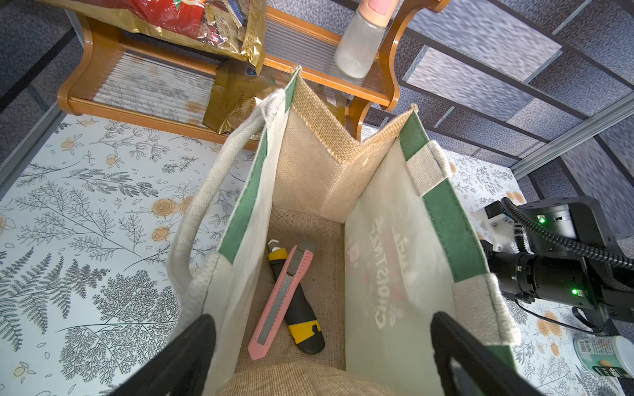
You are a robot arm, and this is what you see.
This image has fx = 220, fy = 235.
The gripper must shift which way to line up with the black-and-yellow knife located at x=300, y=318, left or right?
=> left
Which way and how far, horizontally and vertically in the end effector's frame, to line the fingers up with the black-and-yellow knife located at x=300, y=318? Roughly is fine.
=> left 3cm, down 18cm
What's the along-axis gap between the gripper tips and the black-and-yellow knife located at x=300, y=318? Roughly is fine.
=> 13cm
